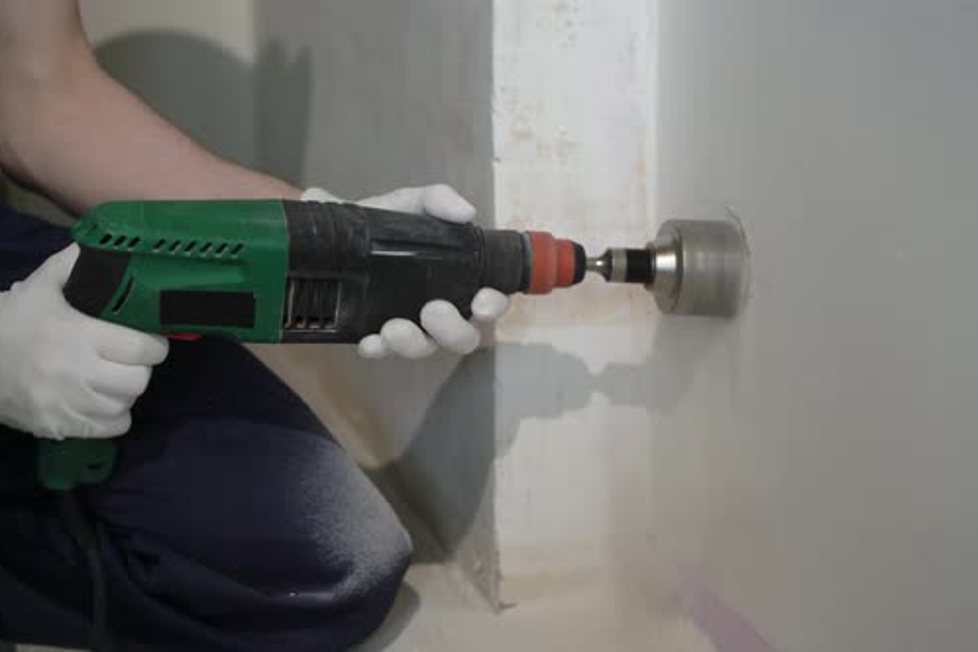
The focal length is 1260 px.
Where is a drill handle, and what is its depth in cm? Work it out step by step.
Position in the image: (83, 452)
Edges: (71, 488), (99, 250)
Size in the image = sqrt((99 - 71)**2 + (488 - 250)**2) = 240 px
True size ~ 17.5 cm
Depth = focal length * true size / size in the image = 1260 * 17.5 / 240 = 91.9 cm
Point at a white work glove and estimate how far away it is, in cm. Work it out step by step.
Position in the image: (434, 311)
Edges: (403, 189), (444, 348)
Size in the image = sqrt((444 - 403)**2 + (348 - 189)**2) = 164 px
True size ~ 11.2 cm
Depth = focal length * true size / size in the image = 1260 * 11.2 / 164 = 86.0 cm
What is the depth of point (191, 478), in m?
0.971
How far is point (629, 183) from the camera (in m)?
0.980
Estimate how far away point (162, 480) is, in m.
0.966
